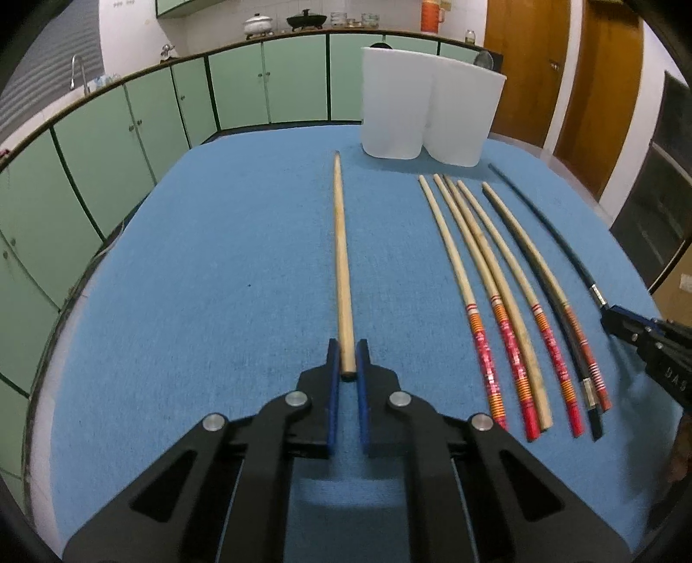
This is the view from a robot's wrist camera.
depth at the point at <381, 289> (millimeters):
152
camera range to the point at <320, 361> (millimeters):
124
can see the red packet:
Nope
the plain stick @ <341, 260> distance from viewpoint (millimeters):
162
